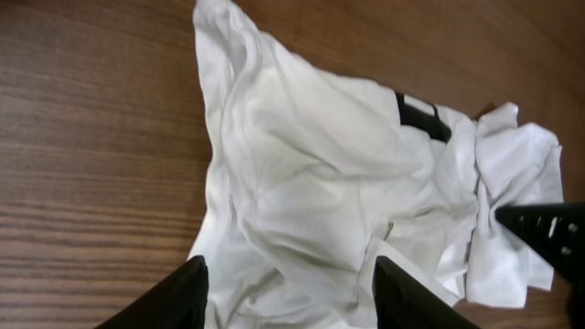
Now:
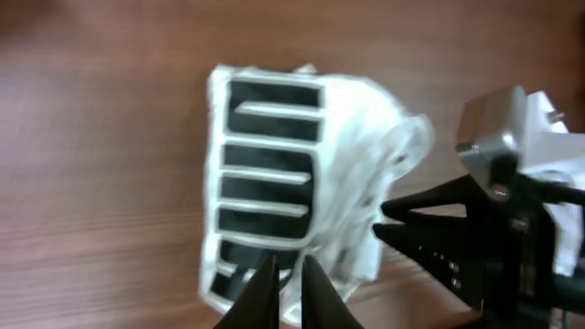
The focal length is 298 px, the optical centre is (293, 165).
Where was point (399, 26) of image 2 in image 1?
[498, 82]
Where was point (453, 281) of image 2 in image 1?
moved
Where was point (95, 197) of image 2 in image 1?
[200, 192]
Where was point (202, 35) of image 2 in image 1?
[351, 36]
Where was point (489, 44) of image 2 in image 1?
[553, 119]
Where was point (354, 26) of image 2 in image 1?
[468, 71]
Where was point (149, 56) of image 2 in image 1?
[300, 41]
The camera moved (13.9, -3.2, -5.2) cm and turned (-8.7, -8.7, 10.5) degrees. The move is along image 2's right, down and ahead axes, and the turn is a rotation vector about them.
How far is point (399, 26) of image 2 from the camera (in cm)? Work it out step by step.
Match in image 1: (498, 82)
Lens distortion: small
Corrected for the turn = (498, 82) rotated by (8.7, 8.7, -10.5) degrees = (564, -34)
Parallax in x = 564 - 399 = 165 px
Pixels from centre = 564 - 293 = 271 px
Depth = (focal length * move right - pixels from centre * move ahead) / parallax = (298 * 13.9 - 271 * (-5.2)) / 165 = (4142.2 - (-1409.2)) / 165 = 5551.4 / 165 = 33.6 cm
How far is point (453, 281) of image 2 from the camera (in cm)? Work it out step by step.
Match in image 1: it moved, so can't triangulate
Depth by eye: about 18.6 cm
